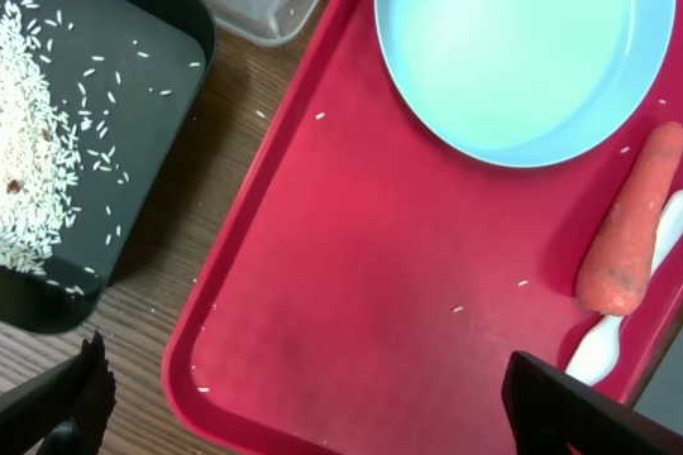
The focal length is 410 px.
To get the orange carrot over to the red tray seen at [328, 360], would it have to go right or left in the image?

left

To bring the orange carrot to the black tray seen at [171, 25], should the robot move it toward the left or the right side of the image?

left

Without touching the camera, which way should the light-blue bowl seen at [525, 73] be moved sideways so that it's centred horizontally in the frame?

left

